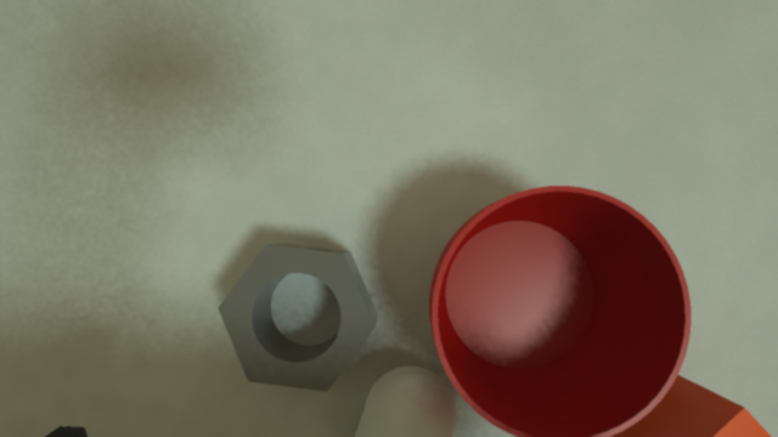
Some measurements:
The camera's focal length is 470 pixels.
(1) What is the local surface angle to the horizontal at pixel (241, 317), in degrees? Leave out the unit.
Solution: 0
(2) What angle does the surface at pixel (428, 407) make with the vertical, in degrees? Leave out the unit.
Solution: 56
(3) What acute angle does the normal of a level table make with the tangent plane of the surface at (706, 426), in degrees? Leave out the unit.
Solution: 0
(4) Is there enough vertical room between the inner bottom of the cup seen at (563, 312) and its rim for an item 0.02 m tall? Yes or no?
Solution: Yes.
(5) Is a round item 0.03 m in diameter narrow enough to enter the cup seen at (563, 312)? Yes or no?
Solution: Yes.
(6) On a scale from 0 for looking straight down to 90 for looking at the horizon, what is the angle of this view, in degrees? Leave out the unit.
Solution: 2
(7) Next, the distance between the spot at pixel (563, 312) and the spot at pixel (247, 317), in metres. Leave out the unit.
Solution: 0.09
